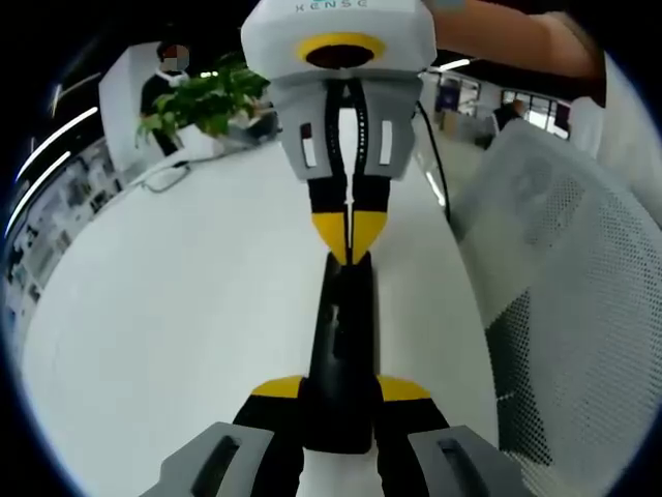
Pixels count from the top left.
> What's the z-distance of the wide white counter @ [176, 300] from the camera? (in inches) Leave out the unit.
6.7
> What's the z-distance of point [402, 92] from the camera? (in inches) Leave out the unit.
3.4
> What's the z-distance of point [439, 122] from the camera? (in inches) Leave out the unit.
134.2
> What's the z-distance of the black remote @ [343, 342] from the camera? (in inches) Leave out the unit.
5.3
